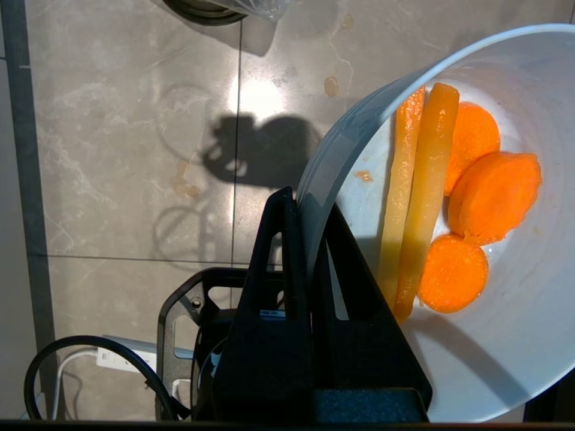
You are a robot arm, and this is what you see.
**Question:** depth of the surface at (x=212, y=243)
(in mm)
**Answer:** 776 mm

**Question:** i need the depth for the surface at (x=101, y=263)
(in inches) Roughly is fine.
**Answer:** 30 in

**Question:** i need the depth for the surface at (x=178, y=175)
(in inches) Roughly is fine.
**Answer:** 29 in

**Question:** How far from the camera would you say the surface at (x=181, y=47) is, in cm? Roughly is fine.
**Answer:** 68 cm

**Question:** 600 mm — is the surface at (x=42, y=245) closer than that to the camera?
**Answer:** No

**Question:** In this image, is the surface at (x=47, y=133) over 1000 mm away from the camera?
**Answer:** No

